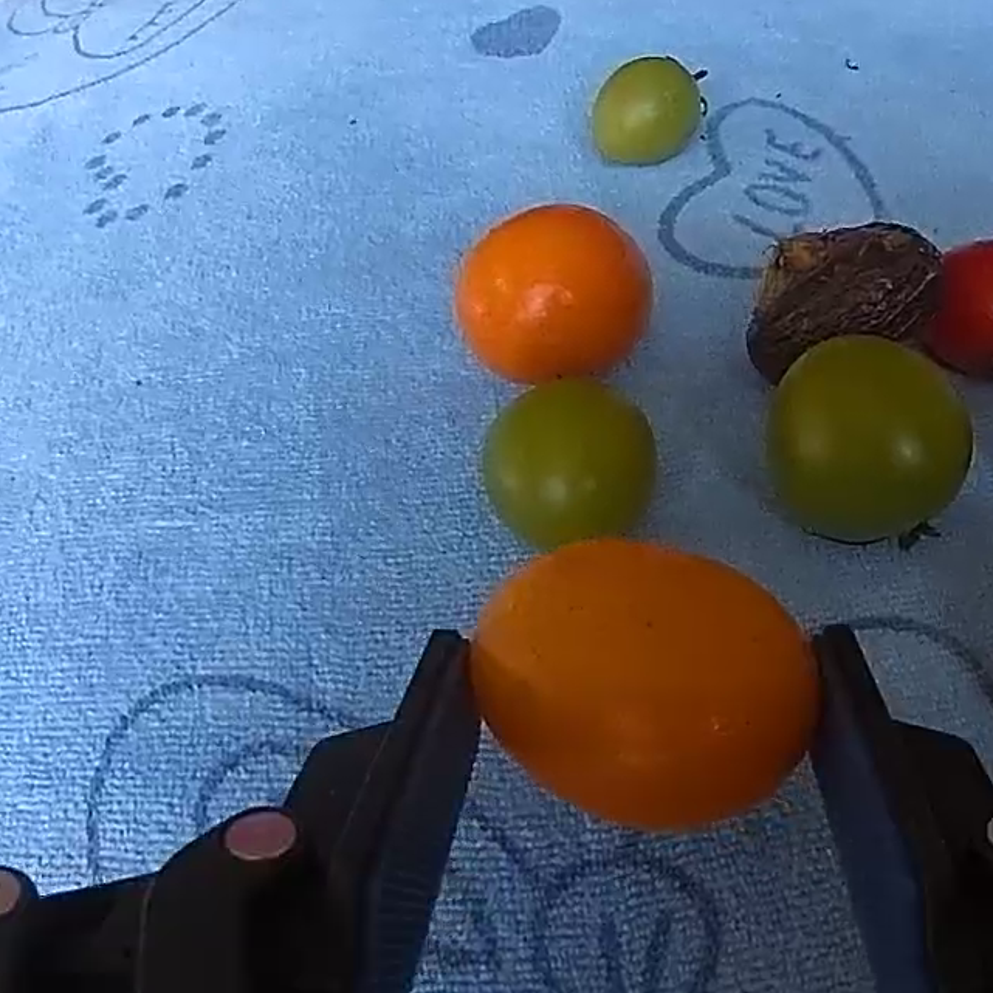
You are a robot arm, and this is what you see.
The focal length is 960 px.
What would you say the width of the smaller green tomato at (646,110) is? Answer in a sentence. -> In reality, the smaller green tomato at (646,110) is 29 mm wide.
Of the red tomato at (990,327) and the smaller green tomato at (646,110), which is a longer way from the camera? Answer in a sentence. -> Of the red tomato at (990,327) and the smaller green tomato at (646,110), the more remote from the camera is the smaller green tomato.
Where along the depth axis is the blue towel, counting from the camera? Answer in a sentence. -> Relative to the camera, the blue towel sits at a depth of 176 mm.
